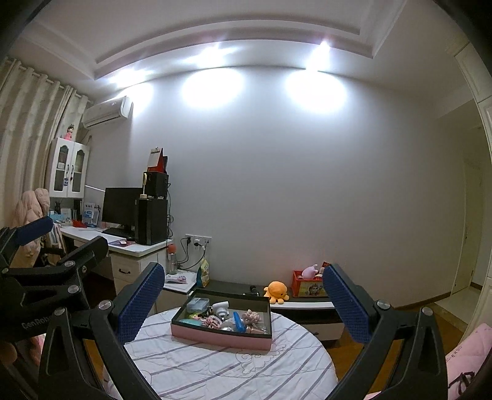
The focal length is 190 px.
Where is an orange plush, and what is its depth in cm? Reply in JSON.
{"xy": [275, 290], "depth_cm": 125.6}
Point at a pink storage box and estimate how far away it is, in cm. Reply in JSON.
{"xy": [238, 302], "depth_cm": 63.2}
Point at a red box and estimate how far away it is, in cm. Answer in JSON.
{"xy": [303, 288], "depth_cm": 131.1}
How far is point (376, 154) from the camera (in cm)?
142.0
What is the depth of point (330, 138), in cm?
147.3
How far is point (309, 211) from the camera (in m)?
1.50
